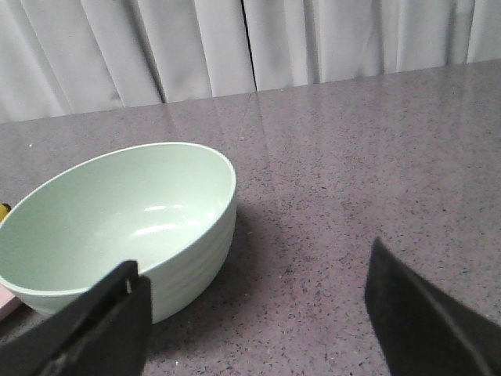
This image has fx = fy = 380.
(1) lateral offset of the bowl @ (153, 204) from the gripper fingers? In mm, please. Format: JSON Count right as positive.
Solution: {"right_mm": -107}
(2) Along the viewing direction, how far away is the bowl @ (153, 204)? In mm, please. Format: JSON
Solution: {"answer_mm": 417}
